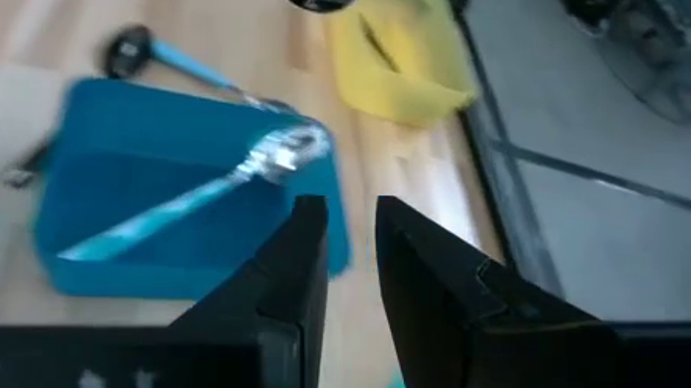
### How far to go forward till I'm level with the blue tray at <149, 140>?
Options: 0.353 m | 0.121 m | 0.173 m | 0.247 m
0.247 m

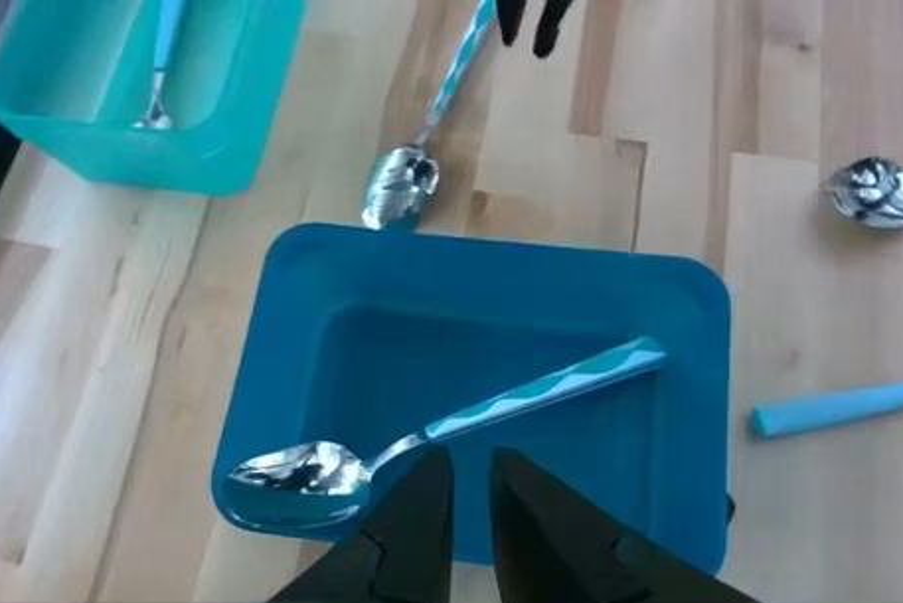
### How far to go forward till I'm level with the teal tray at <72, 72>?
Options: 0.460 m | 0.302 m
0.302 m

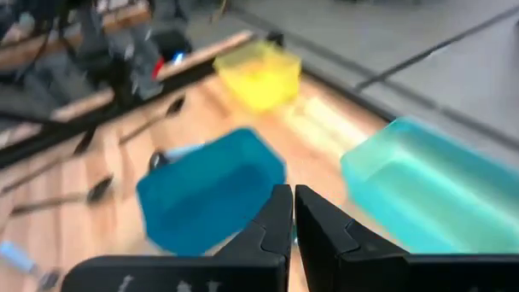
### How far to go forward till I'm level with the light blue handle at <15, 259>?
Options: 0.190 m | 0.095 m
0.190 m

